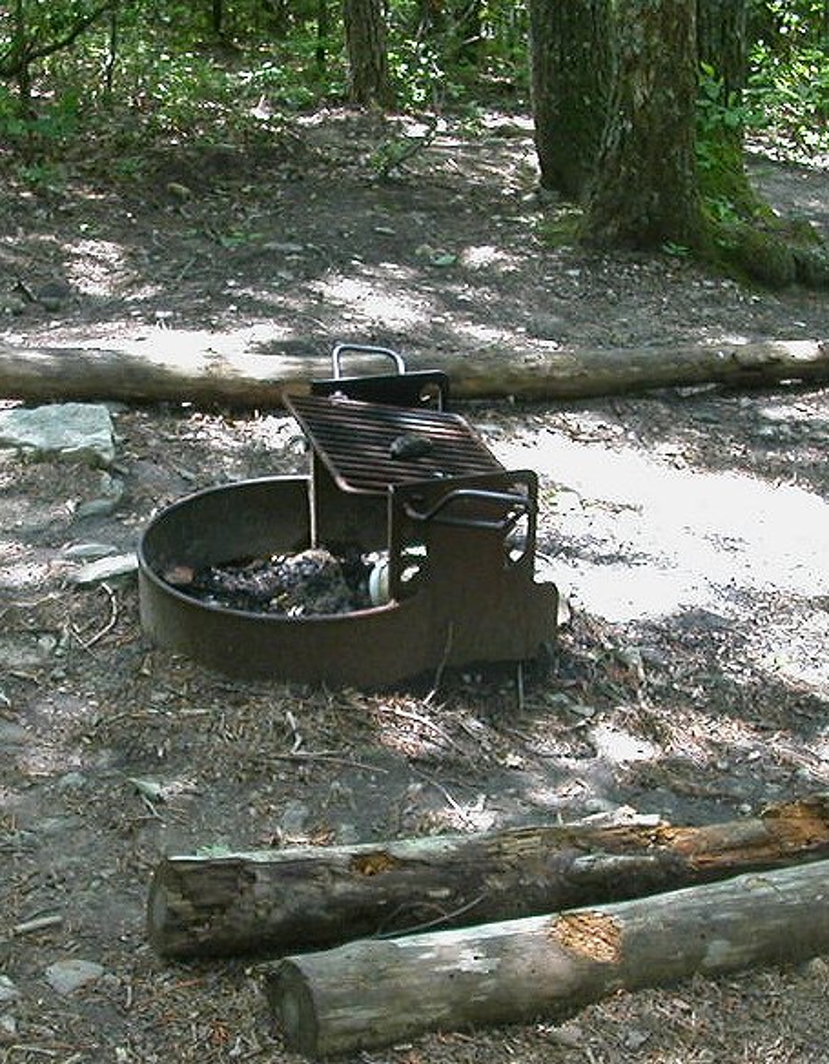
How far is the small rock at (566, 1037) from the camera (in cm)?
277.5
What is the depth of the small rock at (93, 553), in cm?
465.6
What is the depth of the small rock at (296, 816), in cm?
347.5
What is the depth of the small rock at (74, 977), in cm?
292.4
